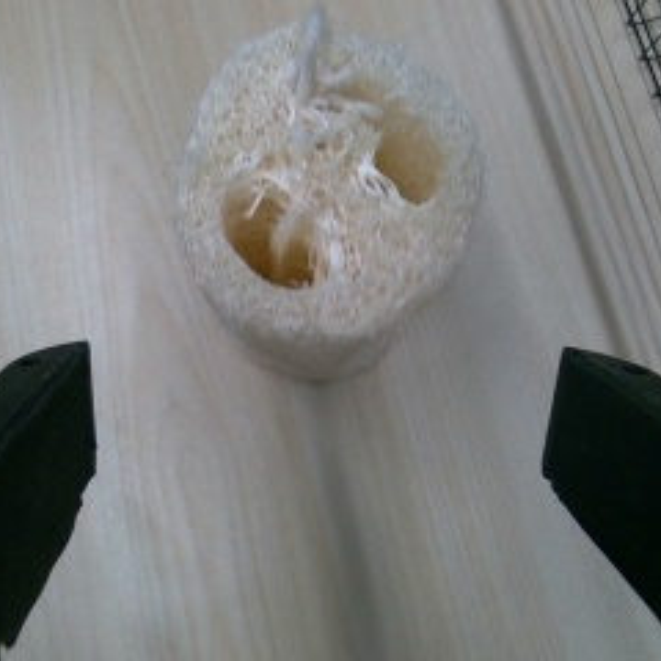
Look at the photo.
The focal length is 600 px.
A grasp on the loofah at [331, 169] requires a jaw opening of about 59 mm.
